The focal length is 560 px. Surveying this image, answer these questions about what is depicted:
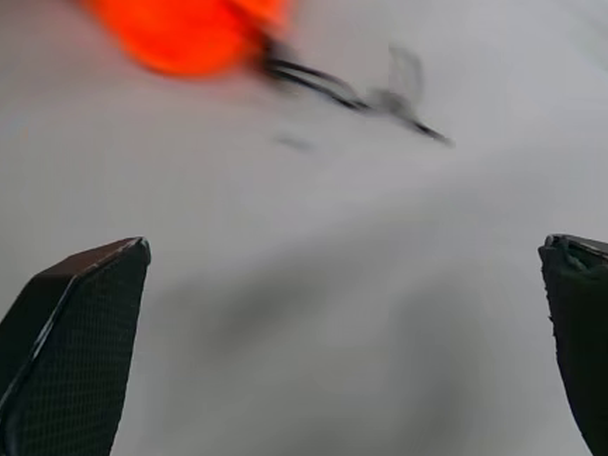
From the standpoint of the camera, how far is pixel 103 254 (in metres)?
0.089

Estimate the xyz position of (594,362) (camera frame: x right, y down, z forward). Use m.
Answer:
(0.043, 0.020, 0.083)

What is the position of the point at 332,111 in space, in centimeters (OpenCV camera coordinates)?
(1.2, -4.9, 23.4)

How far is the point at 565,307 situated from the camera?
0.304 ft

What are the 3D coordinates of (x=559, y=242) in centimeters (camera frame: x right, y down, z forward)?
(4.4, 0.3, 9.6)

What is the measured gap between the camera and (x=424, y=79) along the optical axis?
0.255 meters

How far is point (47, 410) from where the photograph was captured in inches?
2.52

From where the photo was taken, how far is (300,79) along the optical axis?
0.242 meters

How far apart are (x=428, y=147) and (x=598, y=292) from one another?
15.4 cm

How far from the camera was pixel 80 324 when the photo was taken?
0.238 feet

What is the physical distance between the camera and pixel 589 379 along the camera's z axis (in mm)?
85

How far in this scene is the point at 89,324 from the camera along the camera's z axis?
75 mm

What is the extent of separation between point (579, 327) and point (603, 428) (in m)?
0.015

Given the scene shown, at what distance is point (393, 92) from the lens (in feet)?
0.809
